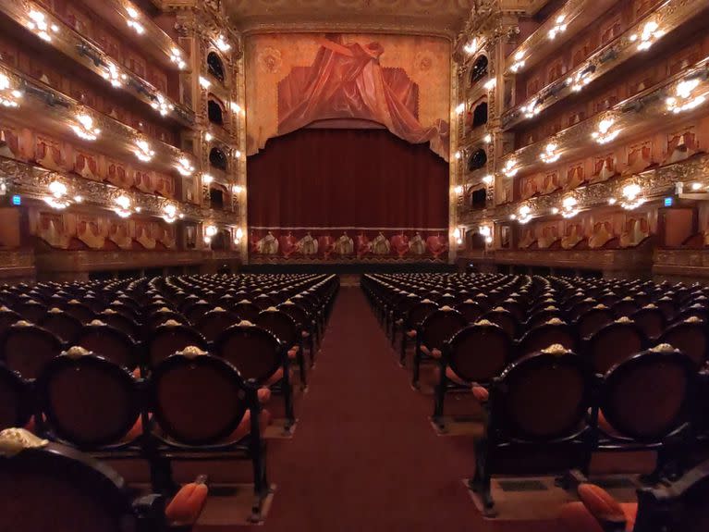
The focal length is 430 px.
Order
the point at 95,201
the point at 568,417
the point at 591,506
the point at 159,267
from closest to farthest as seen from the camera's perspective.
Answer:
1. the point at 591,506
2. the point at 568,417
3. the point at 95,201
4. the point at 159,267

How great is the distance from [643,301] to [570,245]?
43.2ft

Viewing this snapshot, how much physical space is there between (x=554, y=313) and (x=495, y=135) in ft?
63.5

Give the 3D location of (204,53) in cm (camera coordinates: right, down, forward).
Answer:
(-727, -1032, 2091)

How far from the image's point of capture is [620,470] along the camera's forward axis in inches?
105

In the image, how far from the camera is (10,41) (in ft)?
43.0

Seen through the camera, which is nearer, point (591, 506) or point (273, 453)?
point (591, 506)

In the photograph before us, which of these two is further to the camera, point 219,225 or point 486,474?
point 219,225

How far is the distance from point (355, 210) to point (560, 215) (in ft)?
35.3

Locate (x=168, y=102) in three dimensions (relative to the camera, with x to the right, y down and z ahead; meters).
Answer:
(-7.95, -7.00, 18.43)

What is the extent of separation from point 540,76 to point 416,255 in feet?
35.1

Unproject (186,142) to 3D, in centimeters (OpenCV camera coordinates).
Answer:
(-818, -602, 2093)

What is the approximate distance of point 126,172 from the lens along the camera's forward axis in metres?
18.1

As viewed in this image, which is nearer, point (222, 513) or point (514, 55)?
point (222, 513)

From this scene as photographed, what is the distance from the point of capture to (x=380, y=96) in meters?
23.8

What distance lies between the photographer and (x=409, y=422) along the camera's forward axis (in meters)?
3.56

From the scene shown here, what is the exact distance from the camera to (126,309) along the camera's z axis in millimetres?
4549

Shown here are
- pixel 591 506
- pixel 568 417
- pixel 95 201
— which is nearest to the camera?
pixel 591 506

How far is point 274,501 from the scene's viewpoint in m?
2.39

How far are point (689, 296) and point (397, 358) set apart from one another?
12.0 ft

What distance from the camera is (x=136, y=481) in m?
2.67

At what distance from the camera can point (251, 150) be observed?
939 inches

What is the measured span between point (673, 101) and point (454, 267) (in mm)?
13075
